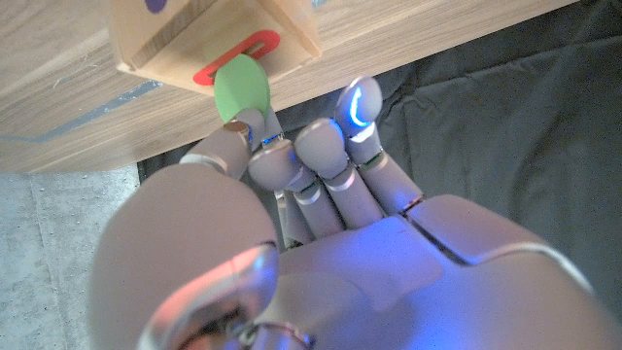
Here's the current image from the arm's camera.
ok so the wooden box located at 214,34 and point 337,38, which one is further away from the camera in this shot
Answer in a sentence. That's point 337,38.
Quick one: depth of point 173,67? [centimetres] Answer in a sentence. It's about 12.8 cm away.
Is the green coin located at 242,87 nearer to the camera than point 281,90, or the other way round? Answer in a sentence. Pretty sure it's the green coin located at 242,87.
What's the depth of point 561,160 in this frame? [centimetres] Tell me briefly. About 43.1 cm from the camera.
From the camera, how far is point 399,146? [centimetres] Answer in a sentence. It's 48.2 cm away.
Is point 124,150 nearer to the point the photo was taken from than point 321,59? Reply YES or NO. NO
